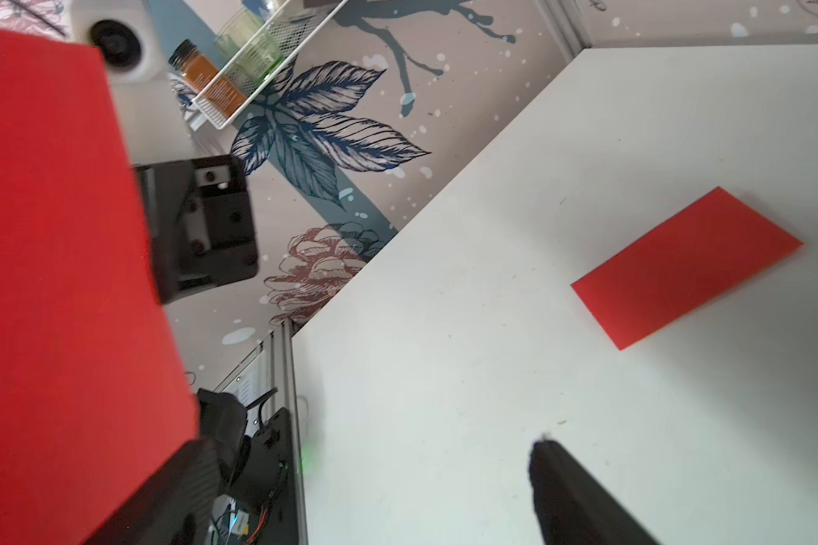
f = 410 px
Counting only the direction the gripper points, the red paper near (x=715, y=243) is ahead of the jaw tips by twenty-three centimetres.
The lateral correction needed for the red paper near (x=715, y=243) is to the right.
